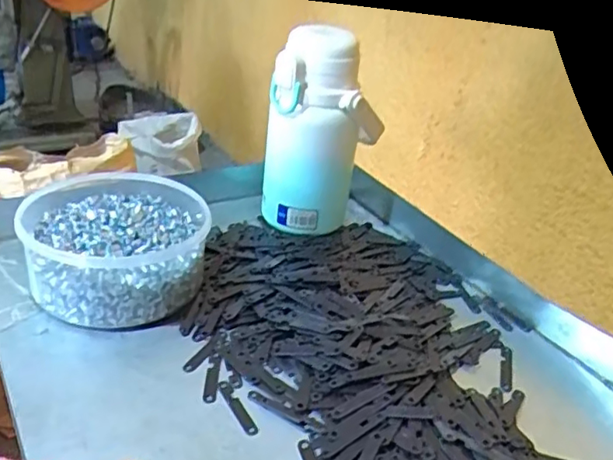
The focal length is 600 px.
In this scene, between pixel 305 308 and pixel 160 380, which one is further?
pixel 305 308

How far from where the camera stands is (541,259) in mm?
1444

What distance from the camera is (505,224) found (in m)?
1.50

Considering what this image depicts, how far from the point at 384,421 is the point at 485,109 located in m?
1.25

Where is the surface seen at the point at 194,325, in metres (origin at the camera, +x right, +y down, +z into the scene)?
(-0.089, 0.076, 0.480)

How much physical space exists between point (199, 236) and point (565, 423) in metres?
0.31

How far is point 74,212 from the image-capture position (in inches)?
20.11

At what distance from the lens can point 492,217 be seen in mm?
1527

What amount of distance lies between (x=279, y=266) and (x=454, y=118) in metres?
1.21

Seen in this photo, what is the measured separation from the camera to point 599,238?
129.3 centimetres

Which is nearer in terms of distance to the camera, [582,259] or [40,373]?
[40,373]

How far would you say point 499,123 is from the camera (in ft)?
4.85

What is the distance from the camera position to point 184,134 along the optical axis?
2333 mm

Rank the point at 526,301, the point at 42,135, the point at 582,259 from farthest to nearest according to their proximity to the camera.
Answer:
the point at 42,135
the point at 582,259
the point at 526,301

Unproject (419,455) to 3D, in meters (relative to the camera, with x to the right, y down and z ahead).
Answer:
(0.071, 0.141, 0.375)

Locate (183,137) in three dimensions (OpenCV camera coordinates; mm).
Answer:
(-467, -353, 2286)

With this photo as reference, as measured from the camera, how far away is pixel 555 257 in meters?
1.42

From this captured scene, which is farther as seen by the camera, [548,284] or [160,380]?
[548,284]

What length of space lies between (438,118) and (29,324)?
1388 mm

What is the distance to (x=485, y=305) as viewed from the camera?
54.7 centimetres

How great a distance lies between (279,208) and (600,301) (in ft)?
3.15

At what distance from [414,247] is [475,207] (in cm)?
100.2

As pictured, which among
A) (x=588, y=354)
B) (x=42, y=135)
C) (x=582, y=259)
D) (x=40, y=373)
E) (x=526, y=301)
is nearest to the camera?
(x=40, y=373)
